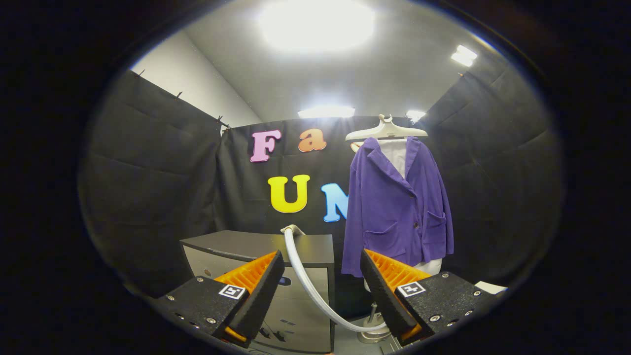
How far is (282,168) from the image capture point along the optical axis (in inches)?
47.59

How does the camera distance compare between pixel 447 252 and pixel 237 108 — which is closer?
pixel 447 252

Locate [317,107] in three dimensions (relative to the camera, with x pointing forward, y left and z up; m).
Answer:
(2.865, 0.050, 1.743)

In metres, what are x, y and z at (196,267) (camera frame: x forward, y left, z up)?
(0.338, 0.401, -0.312)

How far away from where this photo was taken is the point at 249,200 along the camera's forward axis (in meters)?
1.10

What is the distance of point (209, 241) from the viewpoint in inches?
17.58

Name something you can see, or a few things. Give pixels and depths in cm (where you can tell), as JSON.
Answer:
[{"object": "pale hose", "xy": [308, 283]}, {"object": "purple jacket", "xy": [395, 207], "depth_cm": 52.2}, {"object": "white shirt", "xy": [398, 155], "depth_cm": 58.0}, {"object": "grey cabinet", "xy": [296, 246]}, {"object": "pale hanger", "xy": [386, 130]}]

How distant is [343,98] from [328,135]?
1938mm

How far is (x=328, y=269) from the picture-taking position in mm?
350

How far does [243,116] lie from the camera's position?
2.12m

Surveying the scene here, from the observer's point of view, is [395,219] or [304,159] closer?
[395,219]

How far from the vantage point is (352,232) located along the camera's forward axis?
21.21 inches

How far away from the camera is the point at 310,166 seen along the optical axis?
1210mm

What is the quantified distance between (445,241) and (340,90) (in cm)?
282.0

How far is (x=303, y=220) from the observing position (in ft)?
3.61

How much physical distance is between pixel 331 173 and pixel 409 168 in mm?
697

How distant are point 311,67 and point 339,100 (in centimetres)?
109.9

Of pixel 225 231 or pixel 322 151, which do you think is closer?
pixel 225 231
